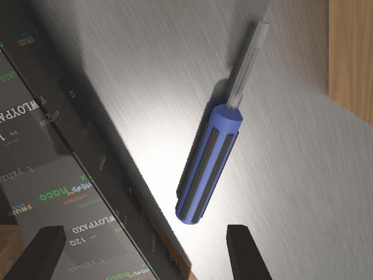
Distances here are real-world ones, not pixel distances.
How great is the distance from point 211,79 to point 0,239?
0.375ft

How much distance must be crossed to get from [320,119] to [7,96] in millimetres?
137

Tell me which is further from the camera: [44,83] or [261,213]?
[261,213]

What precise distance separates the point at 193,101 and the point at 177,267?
114mm

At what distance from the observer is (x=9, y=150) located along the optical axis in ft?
0.356

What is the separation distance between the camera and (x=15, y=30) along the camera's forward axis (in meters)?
0.102

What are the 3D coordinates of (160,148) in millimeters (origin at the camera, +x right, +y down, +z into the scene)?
(-14, 5, 145)

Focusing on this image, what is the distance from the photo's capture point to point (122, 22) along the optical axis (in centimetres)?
11.6

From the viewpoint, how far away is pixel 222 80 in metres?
0.129

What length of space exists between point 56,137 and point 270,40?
97mm

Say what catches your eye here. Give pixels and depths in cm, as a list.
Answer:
- screwdriver (217, 141): 12.8 cm

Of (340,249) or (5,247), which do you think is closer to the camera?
(5,247)

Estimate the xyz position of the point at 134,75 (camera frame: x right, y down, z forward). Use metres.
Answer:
(-0.023, -0.029, 0.126)

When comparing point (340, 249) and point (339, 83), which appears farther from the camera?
point (340, 249)

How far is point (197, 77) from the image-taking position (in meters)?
0.128

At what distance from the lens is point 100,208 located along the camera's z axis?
0.406ft

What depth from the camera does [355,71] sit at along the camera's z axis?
0.354ft

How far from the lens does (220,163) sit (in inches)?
5.22
